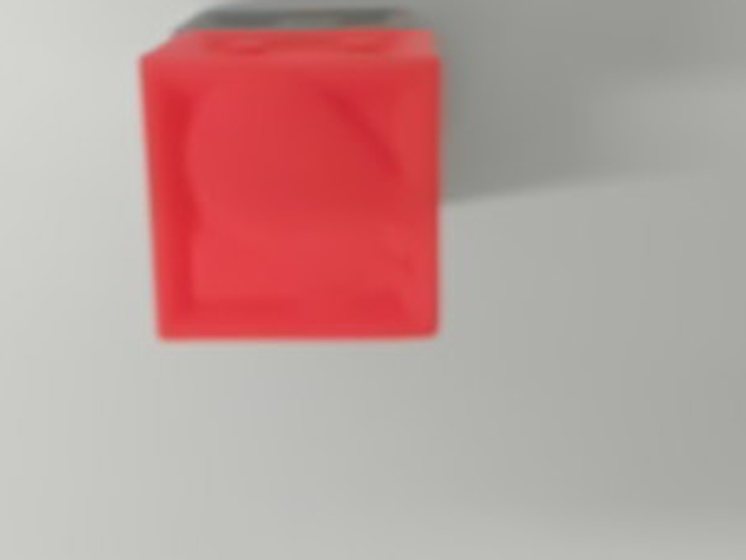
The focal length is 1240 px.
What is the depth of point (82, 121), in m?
0.33
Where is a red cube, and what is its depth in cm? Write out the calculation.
Position in the image: (293, 121)
Edge pixels: (150, 174), (438, 174)
Size in the image = 438 - 150 = 288 px
Actual size ≈ 5.3 cm
Depth = focal length * actual size / size in the image = 1240 * 5.3 / 288 = 22.8 cm
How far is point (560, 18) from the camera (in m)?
0.32
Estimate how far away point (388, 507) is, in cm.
36.5
